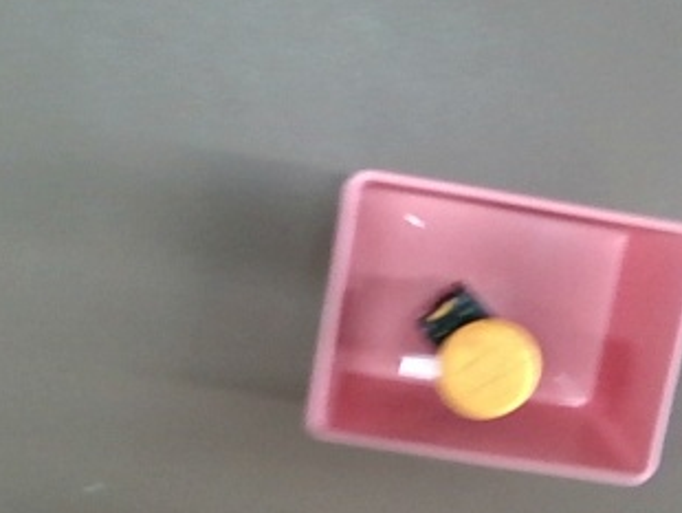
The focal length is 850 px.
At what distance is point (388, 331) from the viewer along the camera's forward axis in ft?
1.334

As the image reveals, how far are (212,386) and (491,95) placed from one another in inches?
7.48

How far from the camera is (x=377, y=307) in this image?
40.5 cm

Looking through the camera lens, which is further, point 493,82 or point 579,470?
point 493,82

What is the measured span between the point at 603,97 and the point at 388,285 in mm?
132

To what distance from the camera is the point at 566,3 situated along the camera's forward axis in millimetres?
384

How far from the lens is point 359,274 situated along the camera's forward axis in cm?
40.2

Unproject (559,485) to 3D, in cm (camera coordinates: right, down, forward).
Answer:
(11.0, 11.4, 42.0)

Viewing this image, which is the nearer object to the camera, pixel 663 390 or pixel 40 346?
pixel 663 390

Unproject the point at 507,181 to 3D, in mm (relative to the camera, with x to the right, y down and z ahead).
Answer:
(78, -35, 396)

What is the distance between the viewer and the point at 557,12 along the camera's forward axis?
0.385 meters

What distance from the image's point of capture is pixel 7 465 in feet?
1.365

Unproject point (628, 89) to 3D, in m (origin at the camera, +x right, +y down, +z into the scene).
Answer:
(0.133, -0.077, 0.390)

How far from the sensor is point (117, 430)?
1.357 feet

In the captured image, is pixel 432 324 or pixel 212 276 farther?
pixel 212 276

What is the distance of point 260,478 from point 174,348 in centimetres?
7.7

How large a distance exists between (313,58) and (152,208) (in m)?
0.101

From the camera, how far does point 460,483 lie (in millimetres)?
419

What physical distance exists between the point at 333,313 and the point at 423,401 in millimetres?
82

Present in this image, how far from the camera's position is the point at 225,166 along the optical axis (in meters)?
0.395

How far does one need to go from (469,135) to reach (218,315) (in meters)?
0.145
